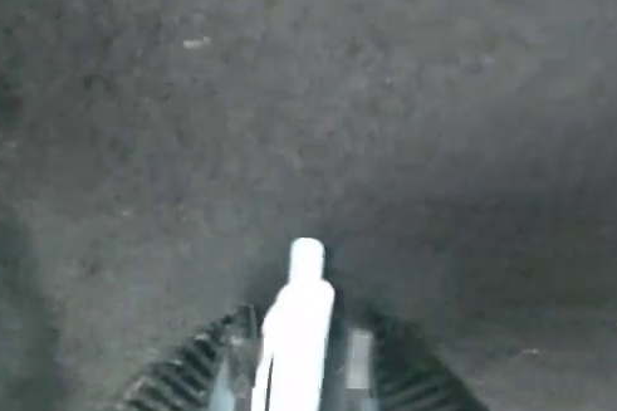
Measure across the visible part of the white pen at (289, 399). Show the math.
Physical size ~ 1.6 cm
Edges: (251, 394), (319, 403)
Size in the image = sqrt((319 - 251)**2 + (403 - 394)**2) = 69 px
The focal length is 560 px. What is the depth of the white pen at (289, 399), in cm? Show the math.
Depth = focal length * physical size / size in the image = 560 * 1.6 / 69 = 13.0 cm
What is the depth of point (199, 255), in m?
0.113
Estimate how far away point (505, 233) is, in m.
0.105
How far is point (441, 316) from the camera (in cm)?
11.7
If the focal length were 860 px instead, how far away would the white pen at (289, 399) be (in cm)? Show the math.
Depth = focal length * physical size / size in the image = 860 * 1.6 / 69 = 19.9 cm
